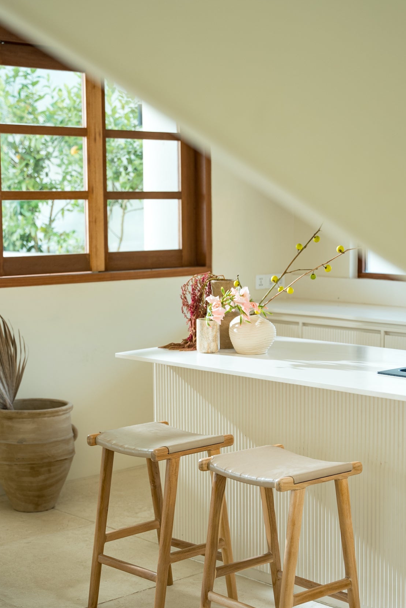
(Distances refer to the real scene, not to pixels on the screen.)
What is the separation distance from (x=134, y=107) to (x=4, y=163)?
38.8 inches

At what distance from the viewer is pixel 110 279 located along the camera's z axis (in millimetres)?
4842

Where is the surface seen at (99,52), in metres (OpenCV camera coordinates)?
(-0.03, -0.08, 0.25)

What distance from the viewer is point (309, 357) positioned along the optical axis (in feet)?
10.6

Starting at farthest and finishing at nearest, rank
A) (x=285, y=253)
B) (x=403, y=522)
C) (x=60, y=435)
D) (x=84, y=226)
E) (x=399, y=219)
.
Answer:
(x=285, y=253) > (x=84, y=226) > (x=60, y=435) > (x=403, y=522) > (x=399, y=219)

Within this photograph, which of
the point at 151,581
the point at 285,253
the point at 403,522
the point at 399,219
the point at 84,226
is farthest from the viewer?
the point at 285,253

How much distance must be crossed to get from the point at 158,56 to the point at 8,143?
4.47 meters

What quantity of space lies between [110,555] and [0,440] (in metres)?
0.95

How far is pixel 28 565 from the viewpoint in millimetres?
3420

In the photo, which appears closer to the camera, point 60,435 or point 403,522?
point 403,522

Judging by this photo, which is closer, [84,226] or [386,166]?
[386,166]

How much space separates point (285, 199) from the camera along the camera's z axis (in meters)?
0.25

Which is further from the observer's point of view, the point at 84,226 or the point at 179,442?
the point at 84,226

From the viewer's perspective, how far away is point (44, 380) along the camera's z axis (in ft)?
15.1

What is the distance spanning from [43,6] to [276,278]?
2.97 metres

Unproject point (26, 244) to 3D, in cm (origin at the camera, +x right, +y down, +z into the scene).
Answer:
(-103, -35, 460)

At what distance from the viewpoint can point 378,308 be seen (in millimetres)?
5283

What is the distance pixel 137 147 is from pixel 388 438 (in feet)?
9.68

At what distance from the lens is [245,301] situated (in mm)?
3265

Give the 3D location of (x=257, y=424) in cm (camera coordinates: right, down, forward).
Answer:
(22, 49, 316)

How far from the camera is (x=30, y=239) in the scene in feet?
15.1

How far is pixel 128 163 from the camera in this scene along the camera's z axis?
5.02m

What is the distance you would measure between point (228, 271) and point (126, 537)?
2.24m
